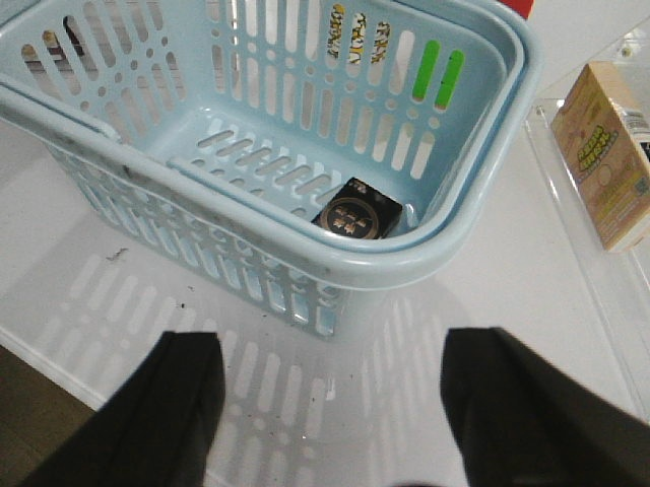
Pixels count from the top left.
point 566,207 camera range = 0.470 meters
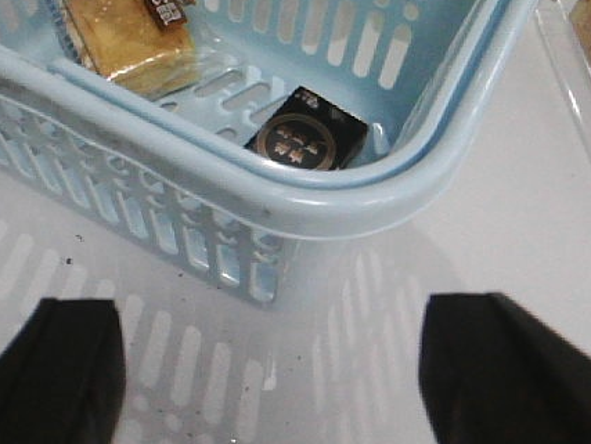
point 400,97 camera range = 0.436 meters
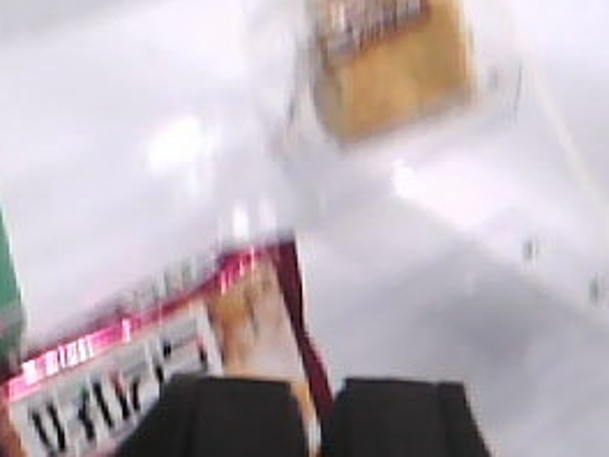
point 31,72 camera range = 0.800 meters
